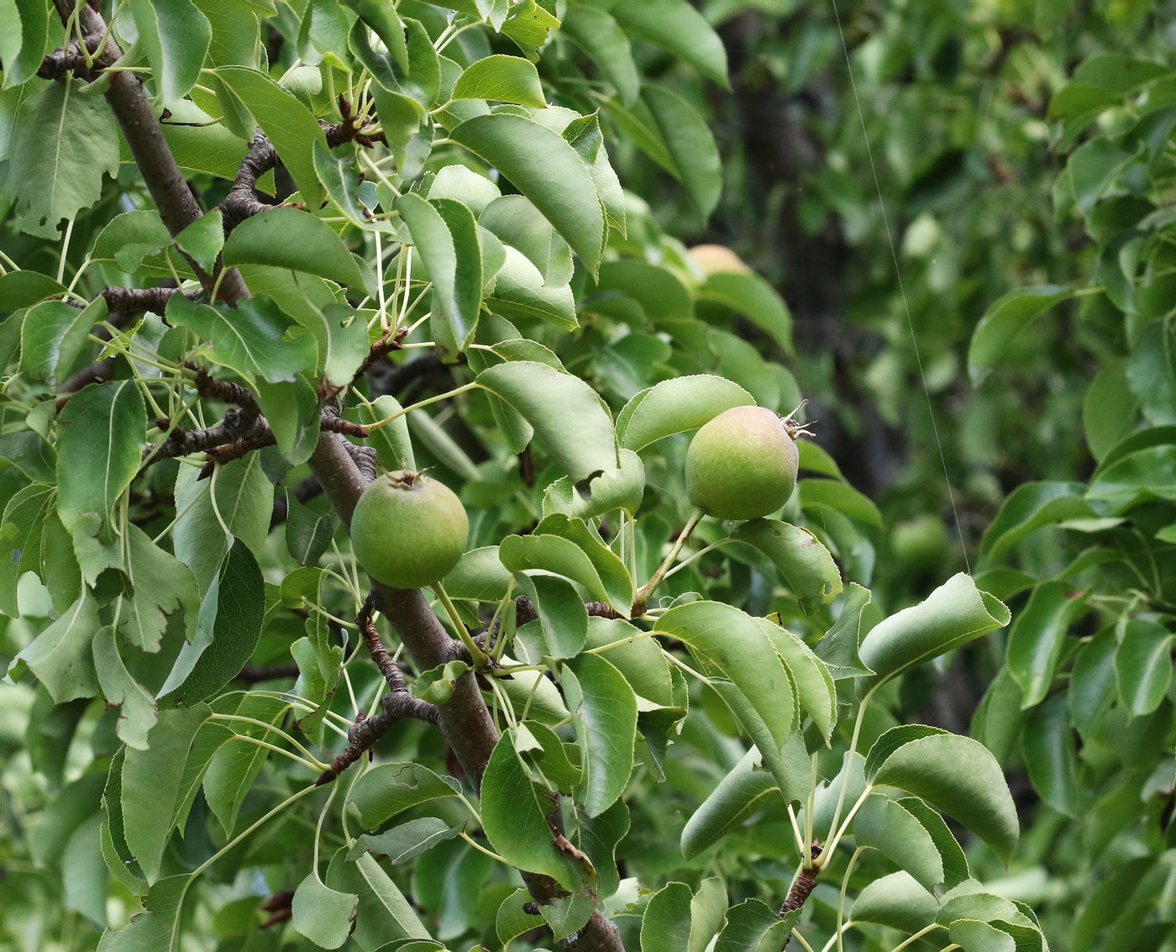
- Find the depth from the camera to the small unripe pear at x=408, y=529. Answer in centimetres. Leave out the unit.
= 62.4
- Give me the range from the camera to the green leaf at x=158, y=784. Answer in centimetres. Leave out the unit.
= 67.9
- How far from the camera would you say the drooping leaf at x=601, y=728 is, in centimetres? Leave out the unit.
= 62.4
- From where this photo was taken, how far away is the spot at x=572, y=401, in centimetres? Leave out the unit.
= 63.6
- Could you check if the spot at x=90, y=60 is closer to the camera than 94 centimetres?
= yes
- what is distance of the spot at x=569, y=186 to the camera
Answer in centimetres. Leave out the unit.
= 64.8
